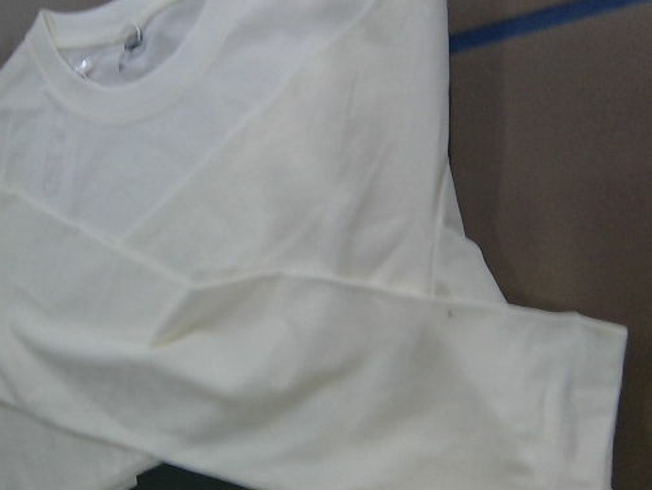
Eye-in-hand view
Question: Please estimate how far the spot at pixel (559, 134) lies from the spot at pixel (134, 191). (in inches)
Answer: 10.0in

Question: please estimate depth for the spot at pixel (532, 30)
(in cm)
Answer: 29.7cm

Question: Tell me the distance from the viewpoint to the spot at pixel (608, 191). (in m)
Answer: 0.281m

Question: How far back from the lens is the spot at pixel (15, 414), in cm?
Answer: 40.6cm

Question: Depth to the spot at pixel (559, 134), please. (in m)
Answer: 0.290m

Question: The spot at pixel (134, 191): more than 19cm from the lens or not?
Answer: Yes

